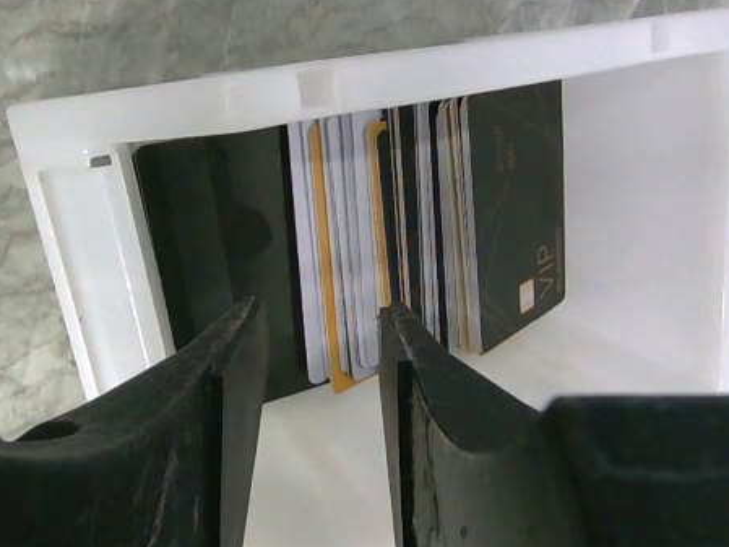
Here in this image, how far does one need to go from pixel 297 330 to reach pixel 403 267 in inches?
1.53

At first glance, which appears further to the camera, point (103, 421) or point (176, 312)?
point (176, 312)

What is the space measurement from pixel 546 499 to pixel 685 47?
0.475ft

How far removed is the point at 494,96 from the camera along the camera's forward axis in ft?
0.640

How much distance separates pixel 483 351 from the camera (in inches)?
8.45

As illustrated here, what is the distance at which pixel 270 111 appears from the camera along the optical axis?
0.381 feet

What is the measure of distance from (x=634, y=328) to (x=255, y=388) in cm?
13.6

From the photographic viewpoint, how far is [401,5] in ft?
0.664

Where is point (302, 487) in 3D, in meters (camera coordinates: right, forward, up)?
(-0.017, 0.175, -0.058)

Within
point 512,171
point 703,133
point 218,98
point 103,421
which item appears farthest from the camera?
point 512,171

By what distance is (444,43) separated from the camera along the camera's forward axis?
0.697 ft

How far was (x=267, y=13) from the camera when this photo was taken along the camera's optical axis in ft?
0.609

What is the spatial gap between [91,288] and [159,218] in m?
0.030

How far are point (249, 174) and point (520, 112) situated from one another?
0.091 m

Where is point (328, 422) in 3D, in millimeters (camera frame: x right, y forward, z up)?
(-11, 198, -46)

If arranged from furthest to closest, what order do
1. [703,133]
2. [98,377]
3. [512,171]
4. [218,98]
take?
[512,171], [703,133], [98,377], [218,98]

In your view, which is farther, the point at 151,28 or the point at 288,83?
the point at 151,28

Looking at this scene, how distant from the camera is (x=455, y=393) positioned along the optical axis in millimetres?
89

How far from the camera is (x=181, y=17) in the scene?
0.176m

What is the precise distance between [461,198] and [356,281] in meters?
0.042

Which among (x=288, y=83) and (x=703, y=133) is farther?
(x=703, y=133)

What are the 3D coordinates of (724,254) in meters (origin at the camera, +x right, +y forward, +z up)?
(0.103, 0.184, 0.006)

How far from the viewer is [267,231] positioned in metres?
0.183
